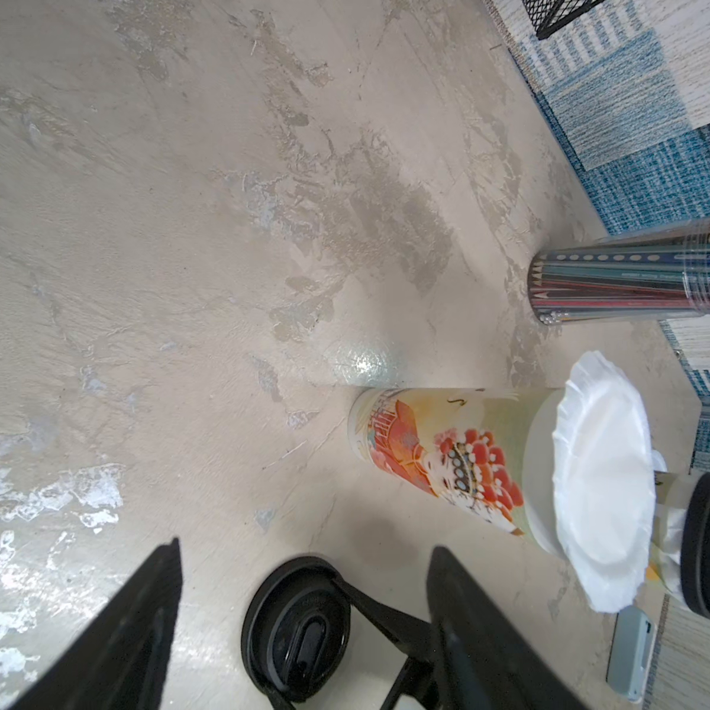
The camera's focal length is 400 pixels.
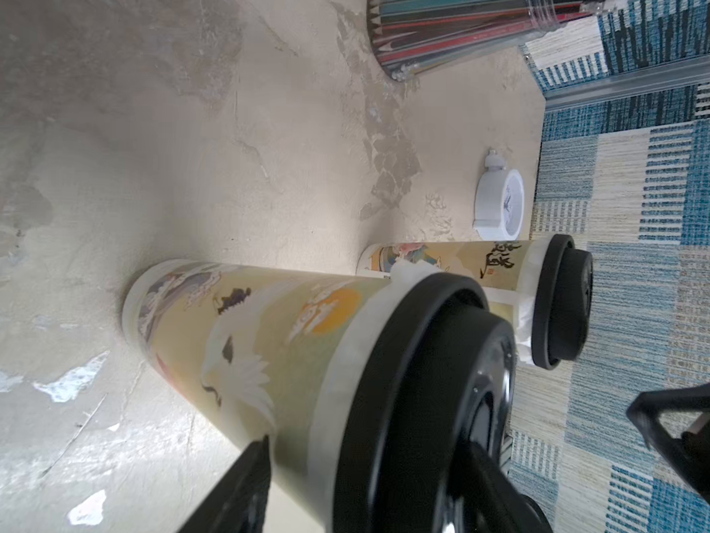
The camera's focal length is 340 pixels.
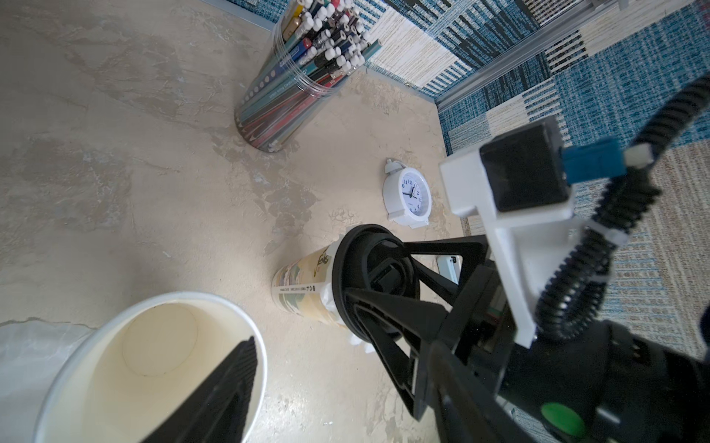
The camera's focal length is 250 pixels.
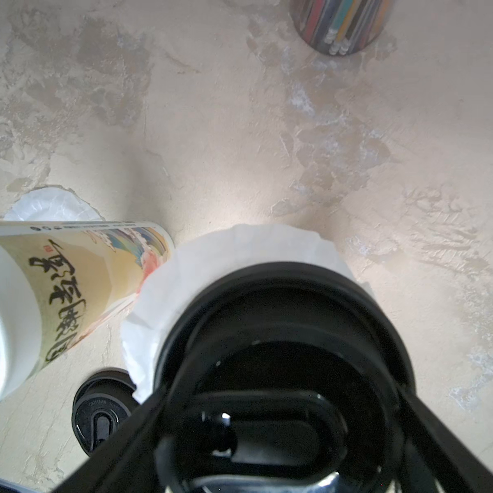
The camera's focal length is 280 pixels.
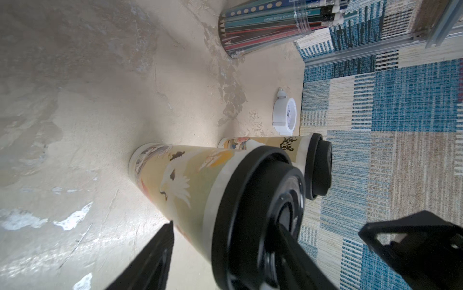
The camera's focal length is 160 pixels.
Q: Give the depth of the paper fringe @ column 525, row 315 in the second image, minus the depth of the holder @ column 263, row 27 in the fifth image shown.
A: -5 cm
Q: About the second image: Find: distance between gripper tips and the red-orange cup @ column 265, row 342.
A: 4 cm
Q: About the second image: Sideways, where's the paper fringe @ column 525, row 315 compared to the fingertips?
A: right by 10 cm
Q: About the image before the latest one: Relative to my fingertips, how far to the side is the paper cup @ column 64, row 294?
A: left by 11 cm
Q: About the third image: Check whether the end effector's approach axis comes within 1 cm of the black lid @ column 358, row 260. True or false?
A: false
